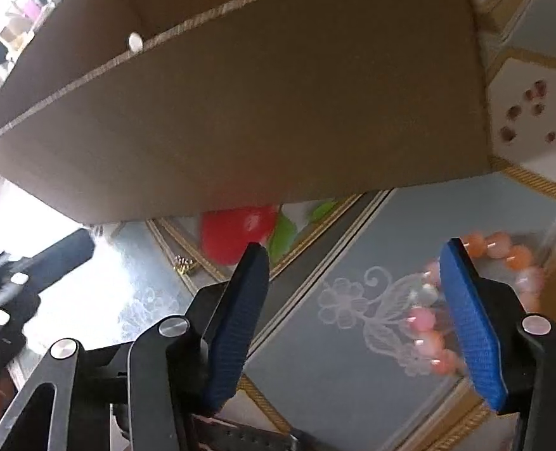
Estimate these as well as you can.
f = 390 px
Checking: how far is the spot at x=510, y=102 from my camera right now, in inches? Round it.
6 in

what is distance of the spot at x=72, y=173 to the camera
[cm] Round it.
19 cm

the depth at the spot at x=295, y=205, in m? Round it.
0.19 m

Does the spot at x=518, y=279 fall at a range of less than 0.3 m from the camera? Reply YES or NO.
YES

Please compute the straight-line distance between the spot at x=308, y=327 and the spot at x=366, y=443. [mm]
55 mm

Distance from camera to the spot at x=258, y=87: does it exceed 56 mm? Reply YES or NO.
YES

